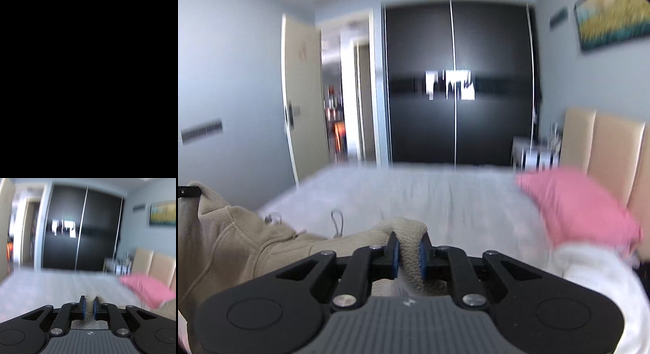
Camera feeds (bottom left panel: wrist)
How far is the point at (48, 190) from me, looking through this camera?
The camera is 193 centimeters from the point at (48, 190).
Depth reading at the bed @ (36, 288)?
It's roughly 102 centimeters from the lens.
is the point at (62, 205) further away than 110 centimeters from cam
Yes
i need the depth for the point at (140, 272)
The camera is 171 centimeters from the point at (140, 272).
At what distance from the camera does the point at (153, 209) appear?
Somewhere near 150 centimeters.
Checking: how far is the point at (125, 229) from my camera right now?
Its depth is about 243 centimeters.
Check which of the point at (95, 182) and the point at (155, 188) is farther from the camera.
The more distant is the point at (95, 182).
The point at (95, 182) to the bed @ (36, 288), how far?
Looks like 250 centimeters.
